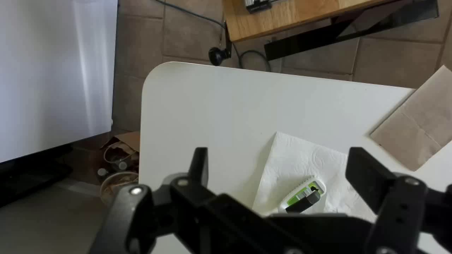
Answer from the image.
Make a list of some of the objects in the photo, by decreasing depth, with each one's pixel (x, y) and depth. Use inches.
white appliance: [57, 56]; 40.0 in
white paper towel: [291, 159]; 20.5 in
green and white tool: [311, 191]; 18.7 in
brown paper napkin: [418, 129]; 17.8 in
wooden board: [284, 14]; 17.8 in

